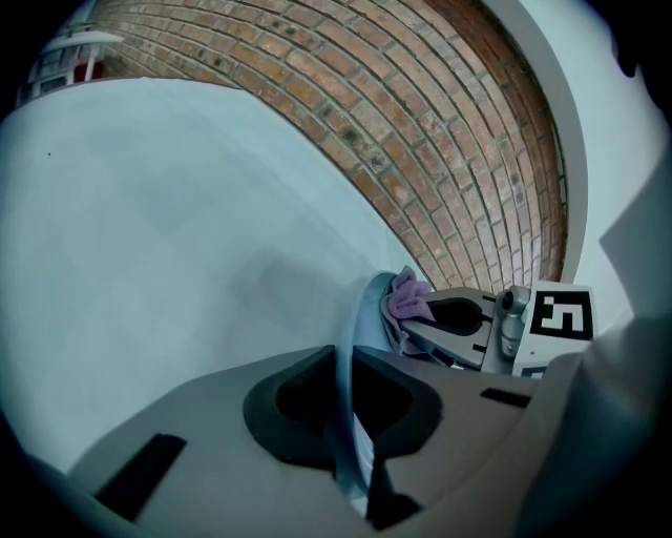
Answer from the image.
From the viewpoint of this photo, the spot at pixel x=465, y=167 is 31.6 cm away.
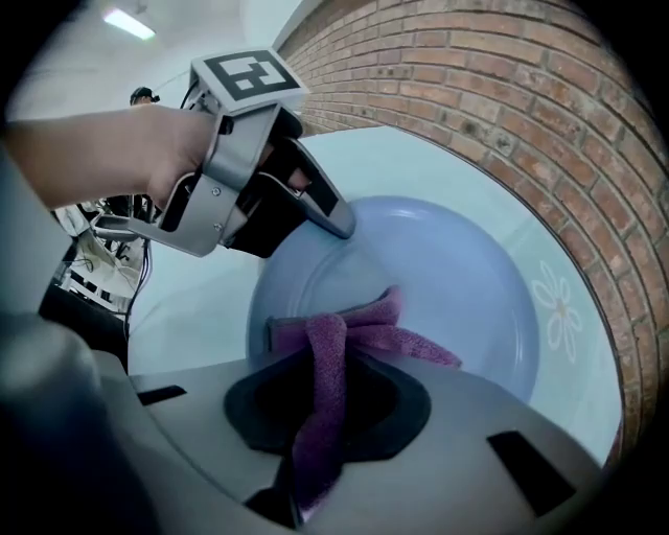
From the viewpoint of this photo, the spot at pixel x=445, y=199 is 20.9 cm away.
